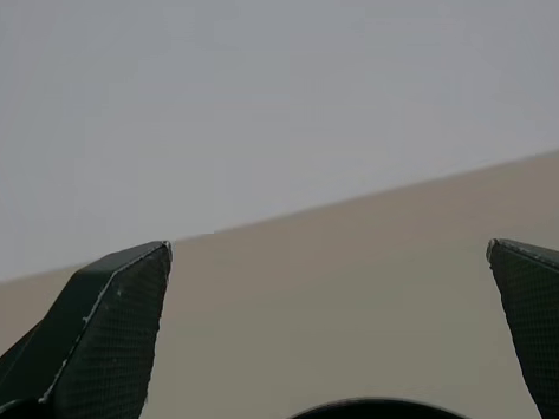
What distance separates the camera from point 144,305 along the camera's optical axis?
87 millimetres

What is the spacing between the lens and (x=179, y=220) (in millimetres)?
582

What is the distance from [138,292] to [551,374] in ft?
0.243

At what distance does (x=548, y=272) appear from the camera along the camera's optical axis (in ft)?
0.256

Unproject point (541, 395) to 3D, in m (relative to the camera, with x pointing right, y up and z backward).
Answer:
(0.047, -0.034, -0.081)

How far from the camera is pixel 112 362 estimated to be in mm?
71

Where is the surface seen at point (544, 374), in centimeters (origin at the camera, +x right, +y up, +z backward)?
(4.7, -3.0, -8.0)

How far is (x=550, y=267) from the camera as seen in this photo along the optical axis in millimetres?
78

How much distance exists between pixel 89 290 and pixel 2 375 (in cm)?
1.6

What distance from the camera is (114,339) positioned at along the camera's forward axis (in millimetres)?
72

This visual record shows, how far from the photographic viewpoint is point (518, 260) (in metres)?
0.089

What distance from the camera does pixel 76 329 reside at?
6.3 centimetres

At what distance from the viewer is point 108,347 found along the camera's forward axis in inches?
2.72

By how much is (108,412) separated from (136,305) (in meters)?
0.019

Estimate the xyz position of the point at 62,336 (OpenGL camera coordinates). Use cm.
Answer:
(-2.9, -1.7, -6.2)
